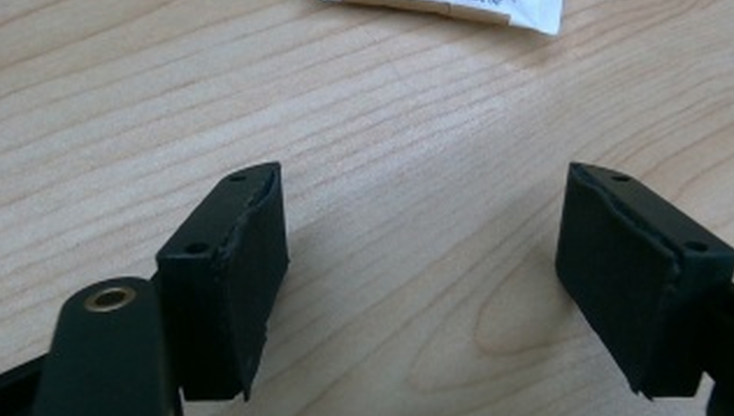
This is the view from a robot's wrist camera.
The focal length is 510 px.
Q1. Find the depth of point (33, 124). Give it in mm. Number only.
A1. 122

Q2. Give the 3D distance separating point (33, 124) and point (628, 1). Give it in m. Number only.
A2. 0.155

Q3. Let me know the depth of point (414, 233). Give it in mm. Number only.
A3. 110

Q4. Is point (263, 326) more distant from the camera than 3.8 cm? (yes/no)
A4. yes

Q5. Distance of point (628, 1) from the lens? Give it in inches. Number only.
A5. 5.3

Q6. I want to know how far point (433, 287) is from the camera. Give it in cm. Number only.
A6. 10.5

